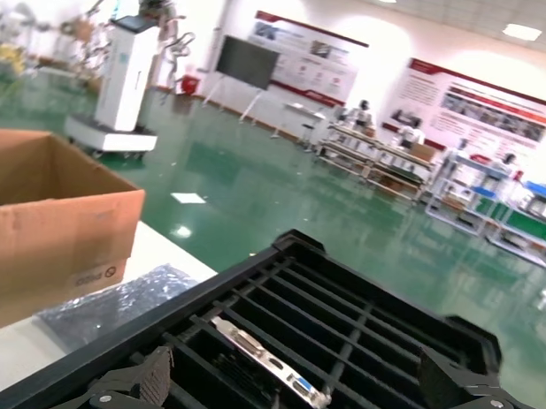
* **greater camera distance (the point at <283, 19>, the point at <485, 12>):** point at <283, 19>
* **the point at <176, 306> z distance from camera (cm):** 33
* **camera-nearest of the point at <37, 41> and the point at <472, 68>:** point at <37, 41>
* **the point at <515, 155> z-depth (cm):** 556
